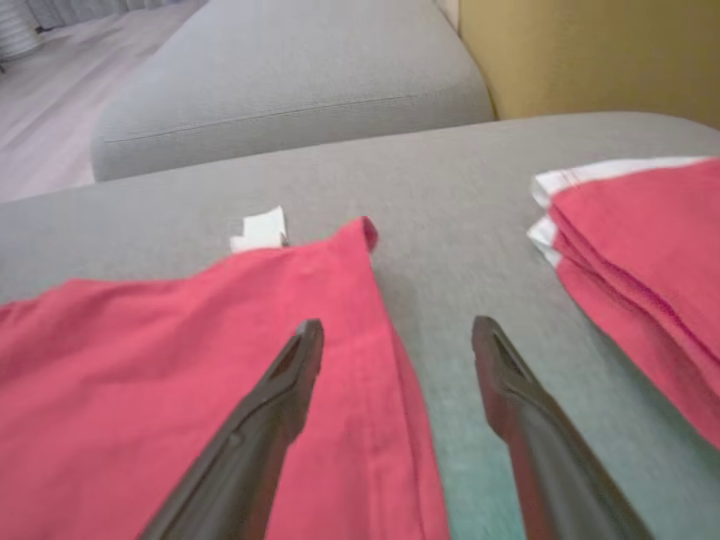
[request] What's the camera's distance to the red hem at (137,390), in centimeters?
[reply] 15.9 centimeters
[request] Work out how far the spot at pixel (17,407) is from the camera's viewpoint. Answer in centimeters.
[reply] 16.4 centimeters
[request] Work out how far the spot at pixel (388,145) is from the camera's viewpoint. Answer in centimeters.
[reply] 30.9 centimeters
